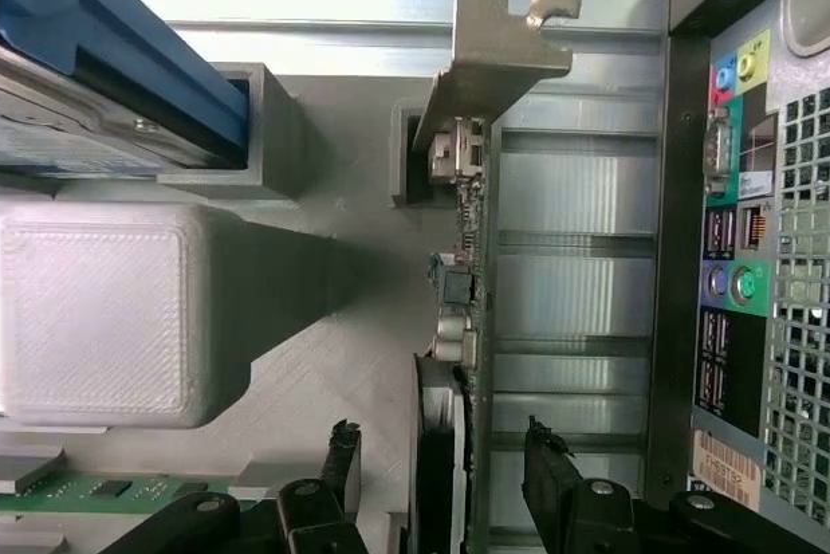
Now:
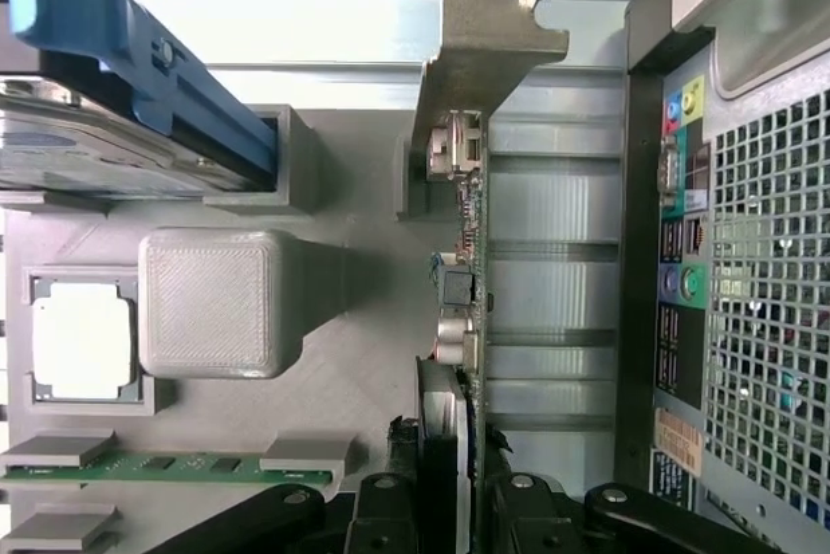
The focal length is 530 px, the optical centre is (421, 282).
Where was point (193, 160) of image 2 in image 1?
[129, 121]
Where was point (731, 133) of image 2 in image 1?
[809, 99]
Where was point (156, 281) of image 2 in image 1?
[16, 281]
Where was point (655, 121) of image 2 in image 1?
[700, 91]
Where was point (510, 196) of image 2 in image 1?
[522, 180]
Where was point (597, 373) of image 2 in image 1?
[624, 387]
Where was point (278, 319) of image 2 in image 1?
[204, 341]
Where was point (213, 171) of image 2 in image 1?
[161, 138]
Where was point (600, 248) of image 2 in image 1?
[631, 242]
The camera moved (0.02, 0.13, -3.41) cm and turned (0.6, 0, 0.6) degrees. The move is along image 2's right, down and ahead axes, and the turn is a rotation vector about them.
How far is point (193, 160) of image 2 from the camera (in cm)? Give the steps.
Same point in image 1: (129, 121)
Lens distortion: small
Corrected for the turn = (129, 121) rotated by (-0.6, 0, -0.6) degrees = (128, 130)
Shift in x = 128 - 193 = -65 px
Pixels from centre = 128 - 421 = -293 px
Depth = (focal length * move right - pixels from centre * move ahead) / shift = (530 * 0.02 - (-293) * (-3.41)) / (-65) = (10.6 - 999.13) / (-65) = -988.53 / (-65) = 15.2 cm
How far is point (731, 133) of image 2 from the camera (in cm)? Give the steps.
Same point in image 1: (809, 99)
Lens distortion: small
Corrected for the turn = (809, 99) rotated by (-0.6, 0, -0.6) degrees = (806, 101)
Shift in x = 806 - 731 = 75 px
Pixels from centre = 806 - 421 = 385 px
Depth = (focal length * move right - pixels from centre * move ahead) / shift = (530 * 0.02 - 385 * (-3.41)) / 75 = (10.6 - (-1312.85)) / 75 = 1323.45 / 75 = 17.6 cm
